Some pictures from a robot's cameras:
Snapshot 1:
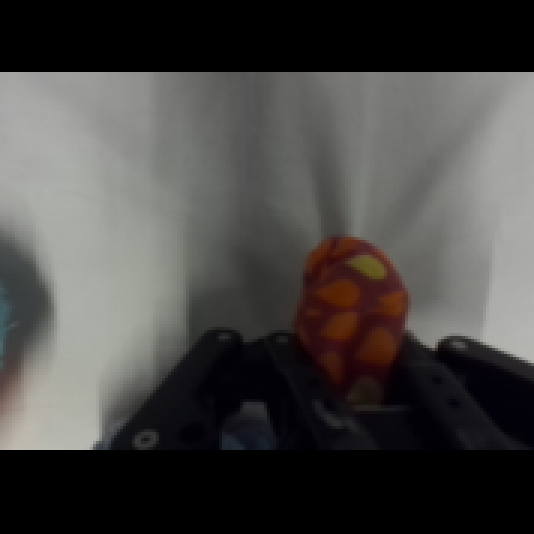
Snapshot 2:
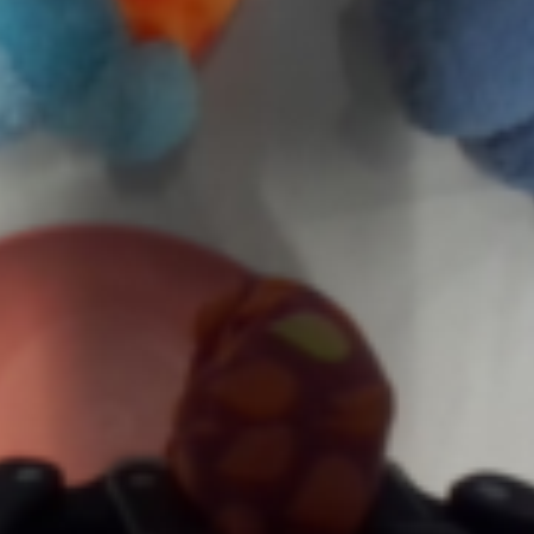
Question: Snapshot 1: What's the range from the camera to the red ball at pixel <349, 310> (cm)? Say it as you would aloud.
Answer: eleven centimetres

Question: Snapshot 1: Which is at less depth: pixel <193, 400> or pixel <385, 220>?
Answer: pixel <193, 400>

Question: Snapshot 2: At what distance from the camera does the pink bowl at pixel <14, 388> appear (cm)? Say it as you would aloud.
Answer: twenty-eight centimetres

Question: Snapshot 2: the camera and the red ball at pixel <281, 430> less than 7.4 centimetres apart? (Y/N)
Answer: N

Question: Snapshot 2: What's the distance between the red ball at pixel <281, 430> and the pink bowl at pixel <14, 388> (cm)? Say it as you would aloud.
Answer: twenty centimetres

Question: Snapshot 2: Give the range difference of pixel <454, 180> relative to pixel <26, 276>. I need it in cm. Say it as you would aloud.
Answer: five centimetres

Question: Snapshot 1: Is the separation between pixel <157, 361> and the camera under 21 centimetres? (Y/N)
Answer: Y

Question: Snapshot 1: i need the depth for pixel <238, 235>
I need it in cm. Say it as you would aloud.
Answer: fifteen centimetres

